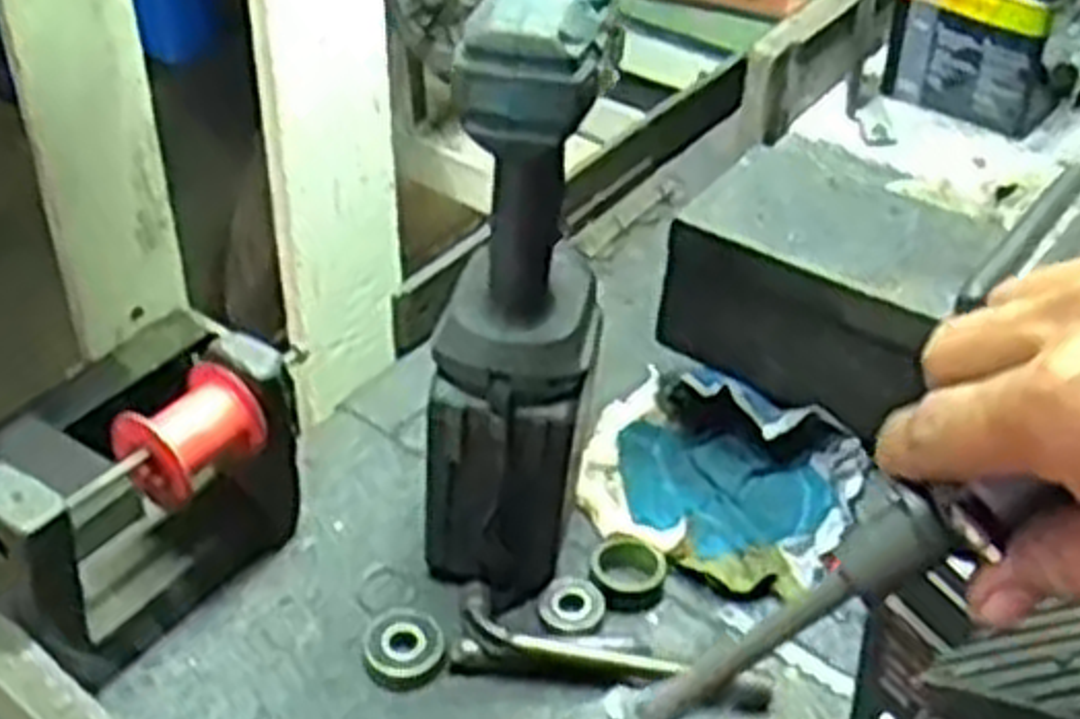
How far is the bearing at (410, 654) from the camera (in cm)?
70.0
